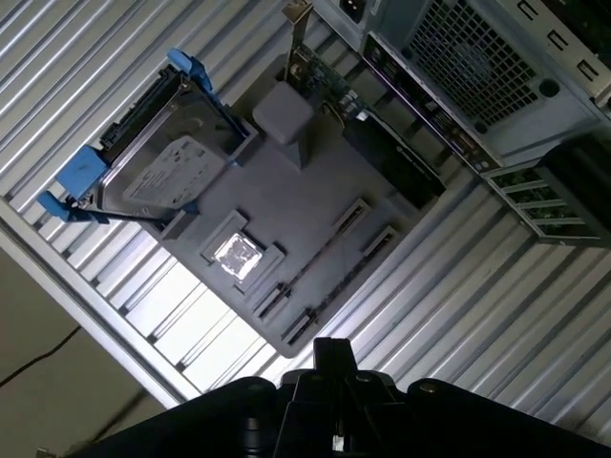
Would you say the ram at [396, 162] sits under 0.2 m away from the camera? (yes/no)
no

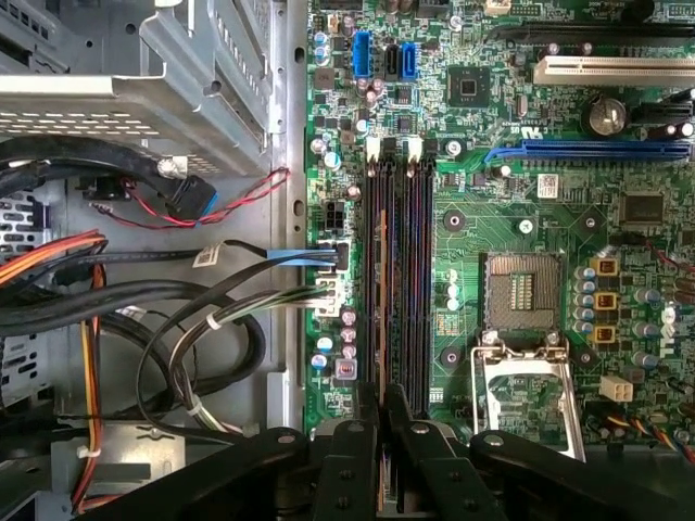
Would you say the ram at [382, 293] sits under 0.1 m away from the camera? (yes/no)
no

